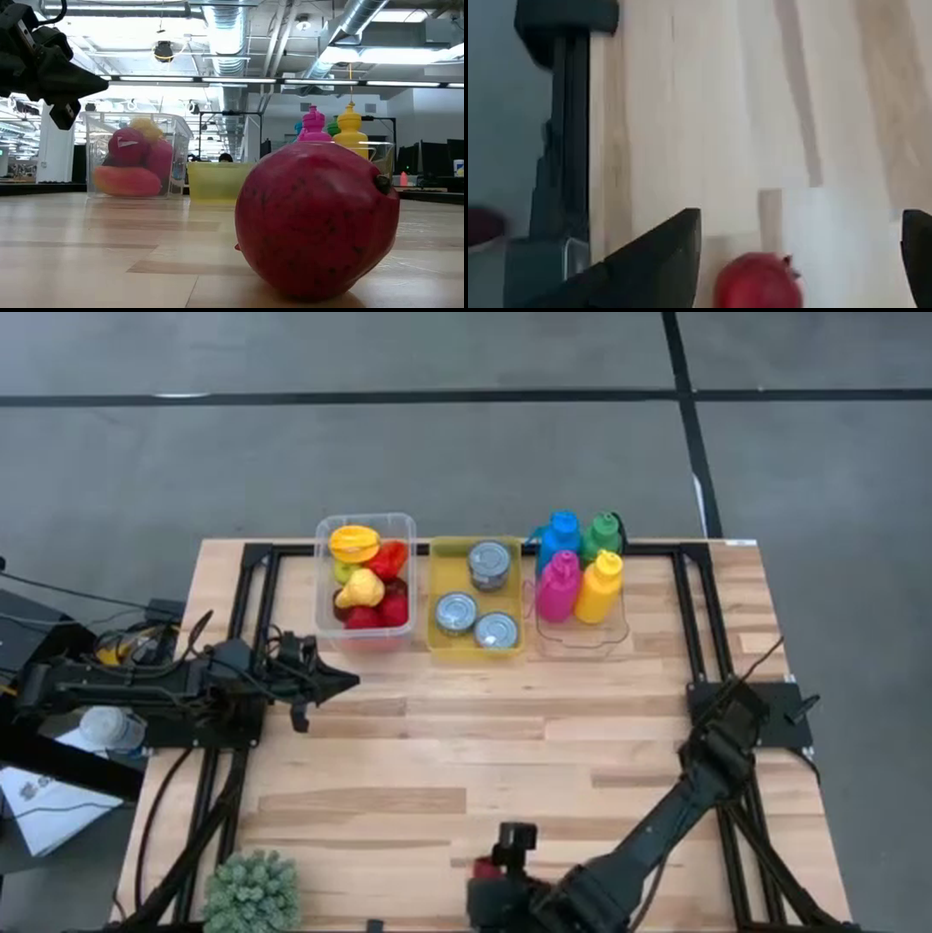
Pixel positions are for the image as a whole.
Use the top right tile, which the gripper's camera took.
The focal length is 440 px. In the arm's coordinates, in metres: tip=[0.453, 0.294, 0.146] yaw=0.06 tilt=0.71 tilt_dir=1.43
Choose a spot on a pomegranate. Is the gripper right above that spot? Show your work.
Pomegranate: at (760, 299)
Spot straight below the gripper: (741, 264)
Offset right in the picture ≈ 0.009 m
Offset up in the picture ≈ -0.017 m
Picture right, in the arm's axes = (cos(yaw), sin(yaw)) = (cos(0.06), sin(0.06)) = (0.998, 0.060)
Picture up, in the arm's axes = (-sin(yaw), cos(yaw)) = (-0.060, 0.998)
Move = offset right * picture right + offset up * picture up = 0.009 * (0.998, 0.060) + (-0.017) * (-0.060, 0.998) = (0.010, -0.016) m
Goal = tip + move = (0.453, 0.294) + (0.010, -0.016) = (0.463, 0.278) m
Length of the move = sqrt(0.010^2 + (-0.016)^2) = 0.019 m
Lined up (within 0.02 m)? 0.019 < 0.02, so yes
